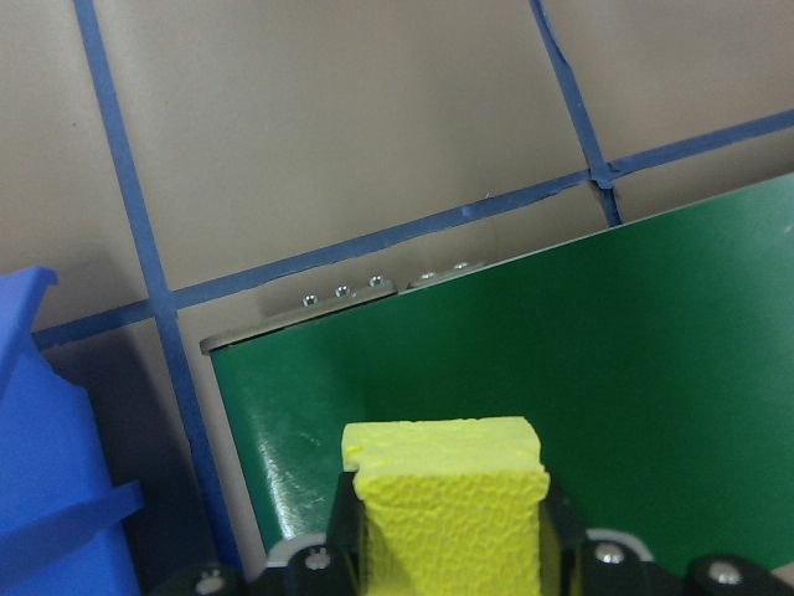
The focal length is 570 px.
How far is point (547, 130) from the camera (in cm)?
31.1
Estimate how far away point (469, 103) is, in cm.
31.1
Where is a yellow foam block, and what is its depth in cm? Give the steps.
Pixel: (450, 491)
Opposite edges: (365, 506), (537, 506)
Apparent size = 537 − 365 = 172 px
Physical size ≈ 4.2 cm
Distance from the camera = focal length × physical size ÷ apparent size = 570 × 4.2 ÷ 172 = 13.9 cm
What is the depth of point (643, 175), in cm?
31.0
